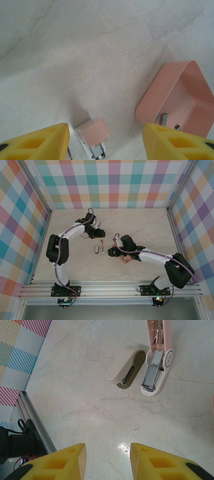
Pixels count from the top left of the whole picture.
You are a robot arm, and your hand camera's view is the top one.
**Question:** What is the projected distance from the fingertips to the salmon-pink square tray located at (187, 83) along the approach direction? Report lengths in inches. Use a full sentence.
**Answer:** The approach depth from the fingertips to the salmon-pink square tray located at (187, 83) is about 6.4 in.

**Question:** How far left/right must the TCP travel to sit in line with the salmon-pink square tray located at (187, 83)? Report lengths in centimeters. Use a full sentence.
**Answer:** Seen from the wrist camera, the salmon-pink square tray located at (187, 83) is offset from the fingertips by 16.4 cm to the right.

